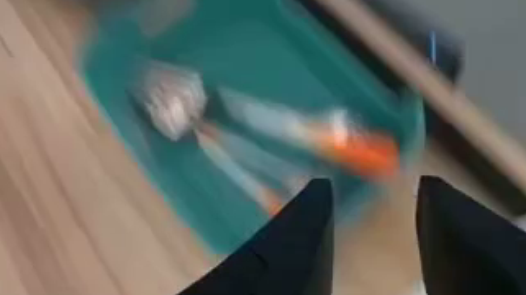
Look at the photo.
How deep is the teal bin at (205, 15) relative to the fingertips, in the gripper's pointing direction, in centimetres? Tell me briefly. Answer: Roughly 30.3 centimeters.
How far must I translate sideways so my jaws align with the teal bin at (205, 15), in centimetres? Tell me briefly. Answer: Something like 10.5 centimeters to the left.
